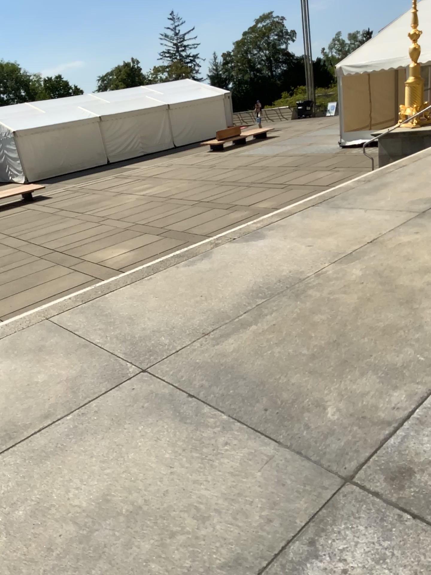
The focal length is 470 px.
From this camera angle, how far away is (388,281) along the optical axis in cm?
332

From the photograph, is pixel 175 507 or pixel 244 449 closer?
pixel 175 507

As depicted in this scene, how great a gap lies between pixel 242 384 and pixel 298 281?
1.29 metres

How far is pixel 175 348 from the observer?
2898 millimetres

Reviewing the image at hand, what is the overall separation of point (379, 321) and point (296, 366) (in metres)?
0.67

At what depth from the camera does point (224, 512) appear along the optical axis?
1738 millimetres

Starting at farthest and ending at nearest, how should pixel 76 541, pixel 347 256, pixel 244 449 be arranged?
pixel 347 256
pixel 244 449
pixel 76 541

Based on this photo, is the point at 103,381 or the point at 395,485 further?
the point at 103,381

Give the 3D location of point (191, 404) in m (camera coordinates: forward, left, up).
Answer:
(2.38, 0.12, -0.62)

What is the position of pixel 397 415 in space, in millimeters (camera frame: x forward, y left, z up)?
(2084, -810, -594)

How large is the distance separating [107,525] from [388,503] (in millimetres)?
1030

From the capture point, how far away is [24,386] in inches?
110

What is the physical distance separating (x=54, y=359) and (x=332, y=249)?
2.45 metres

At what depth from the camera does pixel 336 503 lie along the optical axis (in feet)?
5.54

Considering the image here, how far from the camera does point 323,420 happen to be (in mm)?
2113

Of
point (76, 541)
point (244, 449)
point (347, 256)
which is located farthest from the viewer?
point (347, 256)

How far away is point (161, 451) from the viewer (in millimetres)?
2096

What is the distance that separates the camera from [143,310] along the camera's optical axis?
3.43 m

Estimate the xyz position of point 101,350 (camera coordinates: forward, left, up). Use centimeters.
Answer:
(308, 74, -45)

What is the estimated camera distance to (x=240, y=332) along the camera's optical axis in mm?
2947

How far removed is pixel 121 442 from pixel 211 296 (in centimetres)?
154

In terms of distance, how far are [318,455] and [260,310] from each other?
1.39 metres
